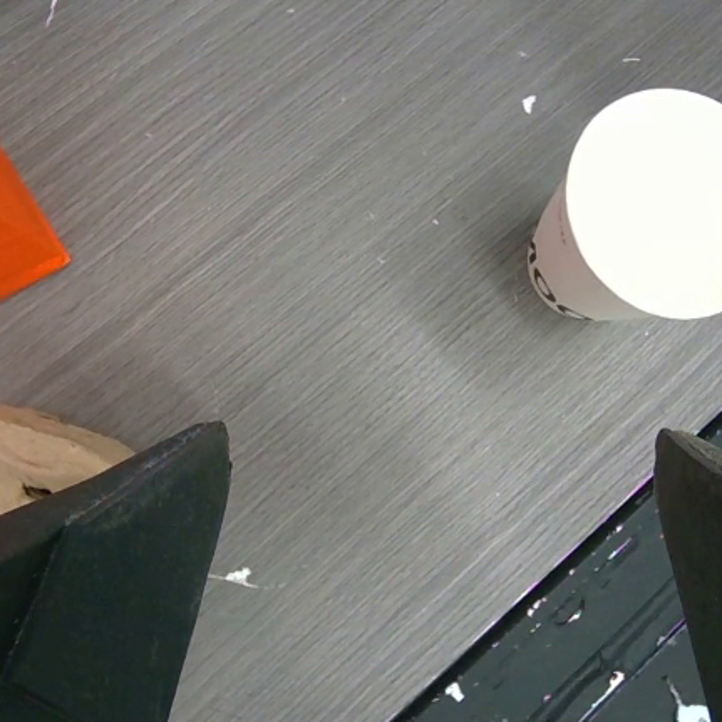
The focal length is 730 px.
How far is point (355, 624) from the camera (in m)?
0.347
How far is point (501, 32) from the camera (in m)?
0.386
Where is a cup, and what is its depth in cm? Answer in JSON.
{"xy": [657, 240], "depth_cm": 27.1}
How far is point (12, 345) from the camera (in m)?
0.335
